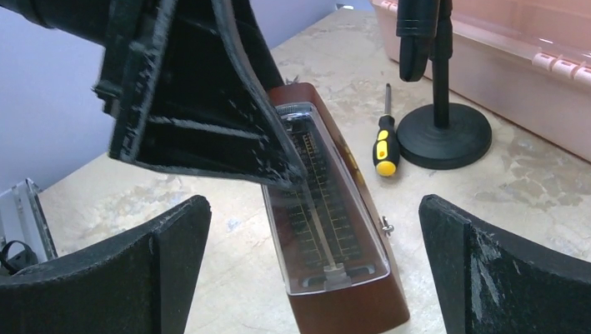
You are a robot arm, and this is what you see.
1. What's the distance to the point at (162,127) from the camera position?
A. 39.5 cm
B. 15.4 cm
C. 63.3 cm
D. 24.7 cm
B
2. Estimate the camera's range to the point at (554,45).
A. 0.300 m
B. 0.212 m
A
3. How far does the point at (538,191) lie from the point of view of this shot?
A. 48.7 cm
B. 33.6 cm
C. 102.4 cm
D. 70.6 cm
B
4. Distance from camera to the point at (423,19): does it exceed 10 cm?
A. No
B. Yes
B
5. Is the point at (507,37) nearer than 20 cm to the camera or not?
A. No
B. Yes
A
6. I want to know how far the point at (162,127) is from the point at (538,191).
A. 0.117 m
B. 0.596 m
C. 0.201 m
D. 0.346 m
D
